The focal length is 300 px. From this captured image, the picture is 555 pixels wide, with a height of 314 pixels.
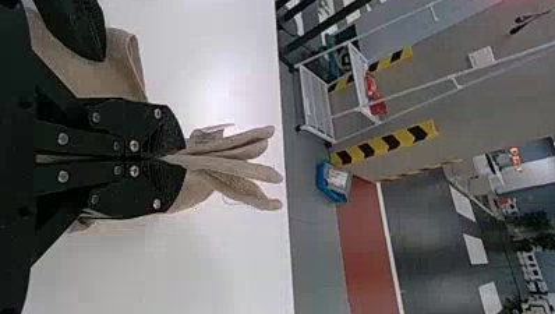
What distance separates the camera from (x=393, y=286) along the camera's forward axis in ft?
8.66

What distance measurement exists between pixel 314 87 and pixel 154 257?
86.66 inches

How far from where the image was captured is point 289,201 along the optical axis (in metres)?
1.84

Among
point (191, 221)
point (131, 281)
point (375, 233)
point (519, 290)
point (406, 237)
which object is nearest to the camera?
point (131, 281)

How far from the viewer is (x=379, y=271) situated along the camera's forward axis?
250.3 centimetres

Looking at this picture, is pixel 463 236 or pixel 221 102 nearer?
pixel 221 102

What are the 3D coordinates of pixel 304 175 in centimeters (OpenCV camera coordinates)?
(18.6, 12.3, 204.8)

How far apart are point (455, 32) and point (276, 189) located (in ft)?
6.80

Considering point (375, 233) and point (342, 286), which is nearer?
point (342, 286)

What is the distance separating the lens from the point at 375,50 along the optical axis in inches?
92.95

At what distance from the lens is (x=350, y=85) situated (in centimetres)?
243.0

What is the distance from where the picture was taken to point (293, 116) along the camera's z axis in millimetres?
2162

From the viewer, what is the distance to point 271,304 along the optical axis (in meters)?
0.44

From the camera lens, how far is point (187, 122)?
426 mm

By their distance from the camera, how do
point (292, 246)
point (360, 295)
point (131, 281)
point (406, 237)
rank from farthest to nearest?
point (406, 237), point (360, 295), point (292, 246), point (131, 281)

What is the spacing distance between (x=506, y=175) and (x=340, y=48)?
13.25 m

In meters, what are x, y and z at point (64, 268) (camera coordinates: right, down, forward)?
(-0.189, 0.099, 0.274)

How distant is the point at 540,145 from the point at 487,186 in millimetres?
7563

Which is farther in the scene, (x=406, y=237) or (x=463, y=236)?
(x=463, y=236)

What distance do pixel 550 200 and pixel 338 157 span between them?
44.291 ft

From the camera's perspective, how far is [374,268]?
2446 mm

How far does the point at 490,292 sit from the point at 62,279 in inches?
301.11

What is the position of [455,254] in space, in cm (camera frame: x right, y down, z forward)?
(284.4, 156.3, 470.0)
